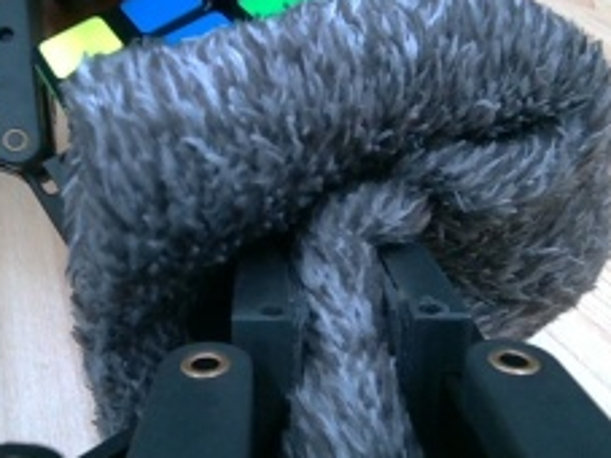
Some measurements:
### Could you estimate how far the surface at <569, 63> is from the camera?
Roughly 8.9 centimetres from the viewpoint.

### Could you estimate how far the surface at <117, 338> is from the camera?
Roughly 8.4 centimetres from the viewpoint.

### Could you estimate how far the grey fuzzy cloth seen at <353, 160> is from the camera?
Roughly 8.5 centimetres from the viewpoint.

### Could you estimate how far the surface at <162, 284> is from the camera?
Roughly 8.1 centimetres from the viewpoint.

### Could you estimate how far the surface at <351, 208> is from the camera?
Roughly 8.7 centimetres from the viewpoint.

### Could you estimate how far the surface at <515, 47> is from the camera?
Roughly 8.6 centimetres from the viewpoint.

